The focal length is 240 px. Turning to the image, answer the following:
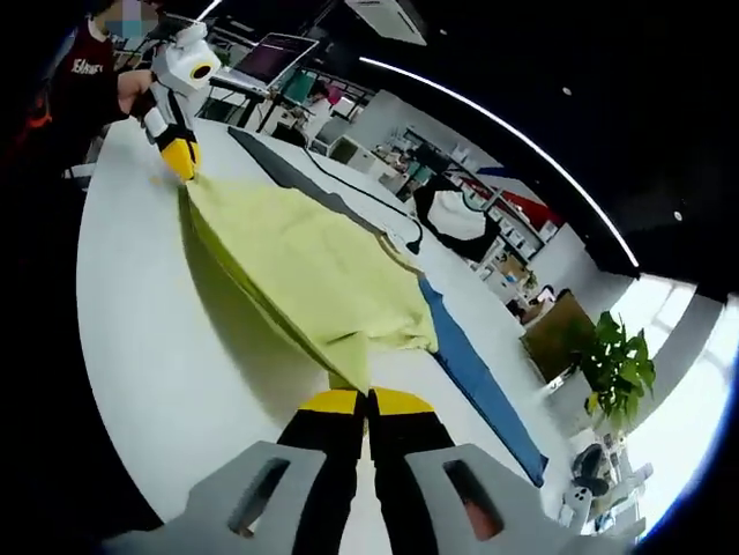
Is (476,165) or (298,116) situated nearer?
(298,116)

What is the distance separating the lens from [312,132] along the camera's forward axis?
2140 mm

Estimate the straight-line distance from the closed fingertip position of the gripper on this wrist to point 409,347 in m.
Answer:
0.146

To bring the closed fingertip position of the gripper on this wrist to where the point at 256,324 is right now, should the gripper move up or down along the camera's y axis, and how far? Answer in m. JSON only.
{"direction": "up", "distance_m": 0.020}

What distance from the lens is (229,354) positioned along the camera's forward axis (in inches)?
5.21

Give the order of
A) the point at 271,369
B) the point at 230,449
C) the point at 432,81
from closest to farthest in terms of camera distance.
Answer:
the point at 230,449, the point at 271,369, the point at 432,81

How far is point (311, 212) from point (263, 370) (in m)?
0.262

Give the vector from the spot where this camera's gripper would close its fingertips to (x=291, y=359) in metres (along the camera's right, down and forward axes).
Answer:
(-0.066, 0.004, 0.036)

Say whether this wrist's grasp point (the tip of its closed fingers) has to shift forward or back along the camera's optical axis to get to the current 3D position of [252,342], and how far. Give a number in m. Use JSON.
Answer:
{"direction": "forward", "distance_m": 0.024}

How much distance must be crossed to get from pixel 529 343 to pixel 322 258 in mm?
801

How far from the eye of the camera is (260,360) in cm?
14.6

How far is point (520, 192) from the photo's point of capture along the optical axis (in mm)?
4304

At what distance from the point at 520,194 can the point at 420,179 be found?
8.192 feet

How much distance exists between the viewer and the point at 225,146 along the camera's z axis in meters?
0.369

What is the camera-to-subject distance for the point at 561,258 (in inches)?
149.96

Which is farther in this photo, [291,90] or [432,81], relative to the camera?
[432,81]

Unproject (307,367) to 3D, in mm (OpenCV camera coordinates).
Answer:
(-44, 67, 167)

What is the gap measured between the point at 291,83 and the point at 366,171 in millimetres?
2032

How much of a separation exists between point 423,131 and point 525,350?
595.2cm

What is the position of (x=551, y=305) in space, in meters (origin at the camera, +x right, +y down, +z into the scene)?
(1.921, 0.304, 1.992)

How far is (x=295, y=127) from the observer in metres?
1.998

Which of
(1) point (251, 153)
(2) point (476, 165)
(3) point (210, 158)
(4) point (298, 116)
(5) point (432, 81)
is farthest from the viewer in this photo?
(2) point (476, 165)

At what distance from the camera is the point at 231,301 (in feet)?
0.538

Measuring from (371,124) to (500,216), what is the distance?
4122 mm

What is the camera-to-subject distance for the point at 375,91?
211.78 inches

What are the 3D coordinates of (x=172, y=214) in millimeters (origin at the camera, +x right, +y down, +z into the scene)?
(-188, -60, 174)

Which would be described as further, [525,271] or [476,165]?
[476,165]
